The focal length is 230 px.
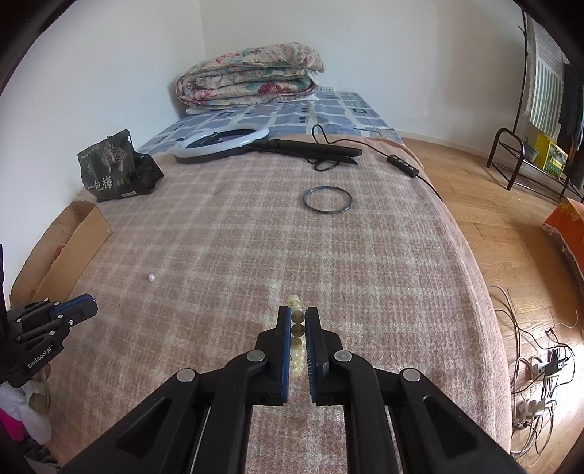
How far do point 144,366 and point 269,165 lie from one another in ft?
1.237

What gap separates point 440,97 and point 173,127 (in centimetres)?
173.6

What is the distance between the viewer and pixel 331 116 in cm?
70.2

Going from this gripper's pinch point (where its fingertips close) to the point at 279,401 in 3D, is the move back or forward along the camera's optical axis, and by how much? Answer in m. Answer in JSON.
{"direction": "back", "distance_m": 0.065}

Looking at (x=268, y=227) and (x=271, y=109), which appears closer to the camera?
(x=268, y=227)

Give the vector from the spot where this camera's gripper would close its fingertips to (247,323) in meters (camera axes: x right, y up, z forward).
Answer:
(-0.044, -0.029, 0.069)

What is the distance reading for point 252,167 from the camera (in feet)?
1.316

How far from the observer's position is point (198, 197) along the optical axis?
1.132ft

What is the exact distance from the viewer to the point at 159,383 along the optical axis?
156mm

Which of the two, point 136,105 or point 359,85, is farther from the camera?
point 359,85

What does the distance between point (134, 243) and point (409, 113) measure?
5.736 feet

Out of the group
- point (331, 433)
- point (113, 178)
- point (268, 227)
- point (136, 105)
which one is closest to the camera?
point (331, 433)

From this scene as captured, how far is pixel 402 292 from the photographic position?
20.7cm

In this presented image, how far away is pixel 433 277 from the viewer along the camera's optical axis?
21.4 centimetres

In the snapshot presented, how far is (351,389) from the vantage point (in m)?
0.061

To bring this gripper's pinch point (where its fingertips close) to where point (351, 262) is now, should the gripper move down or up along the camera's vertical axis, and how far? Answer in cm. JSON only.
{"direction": "up", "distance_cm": 2.6}

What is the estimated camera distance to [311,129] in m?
0.573

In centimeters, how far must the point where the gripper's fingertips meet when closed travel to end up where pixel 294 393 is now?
7.9

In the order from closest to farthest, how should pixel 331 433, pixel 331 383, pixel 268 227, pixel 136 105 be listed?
pixel 331 383, pixel 331 433, pixel 268 227, pixel 136 105

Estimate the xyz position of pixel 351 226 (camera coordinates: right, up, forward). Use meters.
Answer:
(0.072, 0.033, 0.273)

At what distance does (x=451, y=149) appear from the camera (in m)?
1.309

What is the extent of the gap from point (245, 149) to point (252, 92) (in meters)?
0.714

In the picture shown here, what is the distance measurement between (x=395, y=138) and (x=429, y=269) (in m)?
0.488

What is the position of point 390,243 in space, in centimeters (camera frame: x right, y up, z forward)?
(11.5, 1.2, 25.0)

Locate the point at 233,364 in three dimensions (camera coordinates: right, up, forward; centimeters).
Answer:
(-2.1, -4.0, 7.1)

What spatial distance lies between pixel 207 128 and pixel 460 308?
0.875 m
